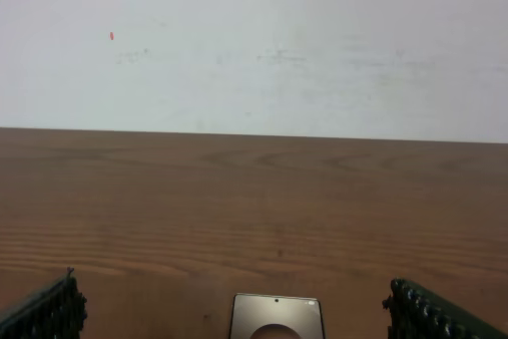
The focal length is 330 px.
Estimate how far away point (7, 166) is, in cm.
48.3
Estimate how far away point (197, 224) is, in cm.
38.6
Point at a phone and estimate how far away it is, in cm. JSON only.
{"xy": [277, 329], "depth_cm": 26.8}
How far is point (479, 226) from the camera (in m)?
0.40
